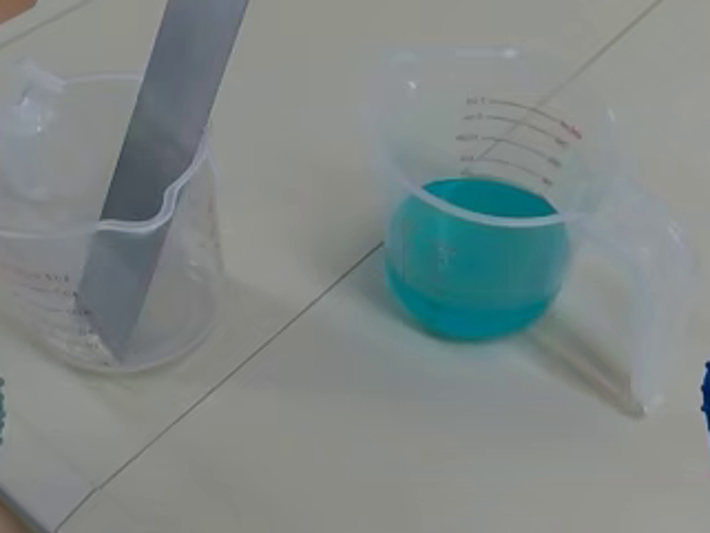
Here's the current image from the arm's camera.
Question: In three-dimensional space, how far apart are the surface at x=209, y=432 and the surface at x=412, y=151?
A) 51 millimetres B) 140 millimetres C) 85 millimetres
Answer: B

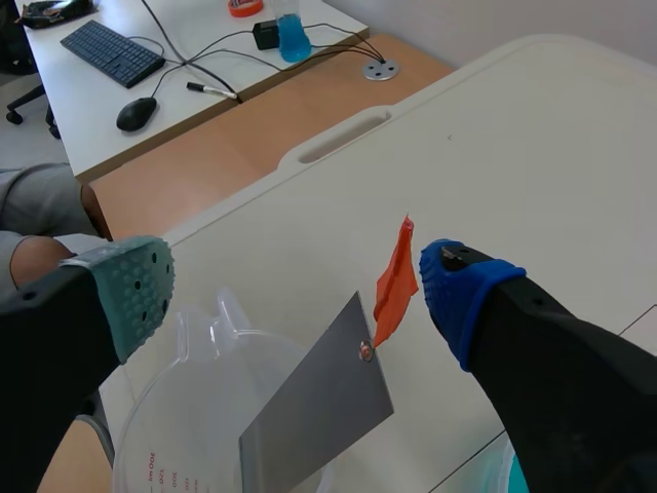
Question: In three-dimensional space, how far apart are the surface at x=412, y=326 and the surface at x=490, y=42?
A) 313 millimetres B) 605 millimetres C) 162 millimetres
Answer: B

